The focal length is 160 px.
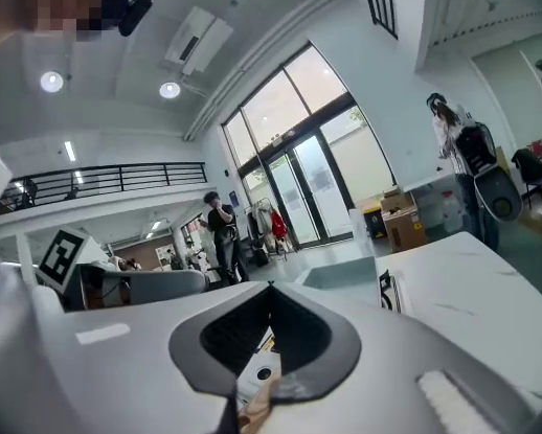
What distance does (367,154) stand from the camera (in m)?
2.65

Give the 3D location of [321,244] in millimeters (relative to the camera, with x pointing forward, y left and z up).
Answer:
(3762, -1238, -675)

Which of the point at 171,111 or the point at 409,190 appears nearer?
the point at 409,190

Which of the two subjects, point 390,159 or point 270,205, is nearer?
point 390,159

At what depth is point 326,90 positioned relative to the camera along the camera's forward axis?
266.3 centimetres

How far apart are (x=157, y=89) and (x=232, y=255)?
18.060ft

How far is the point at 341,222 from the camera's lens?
10.973 ft

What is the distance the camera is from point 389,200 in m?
2.13

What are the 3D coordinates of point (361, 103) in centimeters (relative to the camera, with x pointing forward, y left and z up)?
(223.6, -168.6, 205.9)

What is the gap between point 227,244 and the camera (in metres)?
1.73

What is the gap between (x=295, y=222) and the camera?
4.04 meters

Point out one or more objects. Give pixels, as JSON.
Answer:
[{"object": "pan", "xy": [344, 275]}]

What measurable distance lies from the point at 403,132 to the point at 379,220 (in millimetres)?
1595

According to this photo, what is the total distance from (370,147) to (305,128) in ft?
4.86

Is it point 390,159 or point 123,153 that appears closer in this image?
point 390,159

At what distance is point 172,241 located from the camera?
6186mm

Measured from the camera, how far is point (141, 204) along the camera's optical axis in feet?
11.48

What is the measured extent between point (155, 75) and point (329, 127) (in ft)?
16.70
